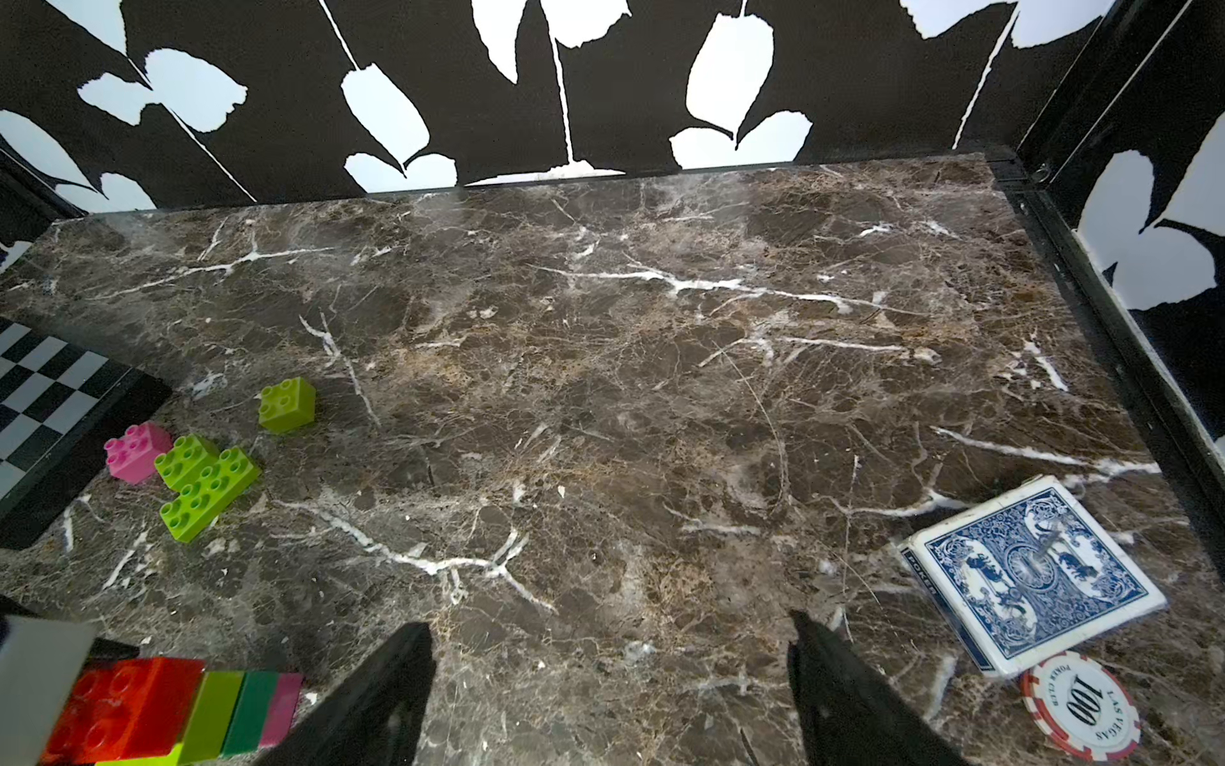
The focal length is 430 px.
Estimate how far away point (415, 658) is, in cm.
8.7
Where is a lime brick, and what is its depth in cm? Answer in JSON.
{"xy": [288, 403], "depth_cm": 33.7}
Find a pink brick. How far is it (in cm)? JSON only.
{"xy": [136, 450], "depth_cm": 33.3}
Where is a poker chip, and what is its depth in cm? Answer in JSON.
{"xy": [1080, 706], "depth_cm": 20.4}
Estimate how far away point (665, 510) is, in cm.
28.1
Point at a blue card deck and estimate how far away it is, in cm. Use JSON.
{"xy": [1031, 576], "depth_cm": 22.0}
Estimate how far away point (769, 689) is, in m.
0.227
